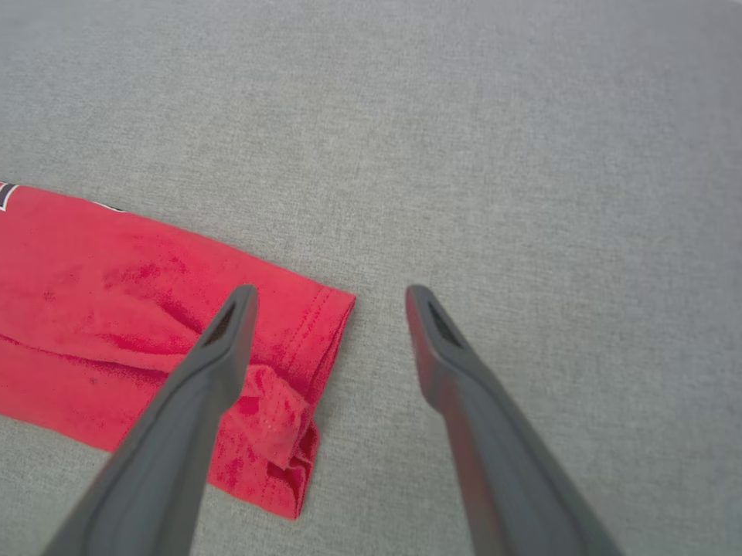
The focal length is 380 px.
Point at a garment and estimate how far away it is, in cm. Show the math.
Location: (66, 293)
Opposite edges: (30, 422), (106, 207)
Span in pixels = √((106 - 30)² + (422 - 207)²) = 228 px
Physical span ≈ 13.0 cm
Distance = focal length × physical span / span in pixels = 380 × 13.0 / 228 = 21.7 cm
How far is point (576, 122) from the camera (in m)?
0.23
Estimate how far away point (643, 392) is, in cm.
17.5
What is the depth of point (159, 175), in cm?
24.9
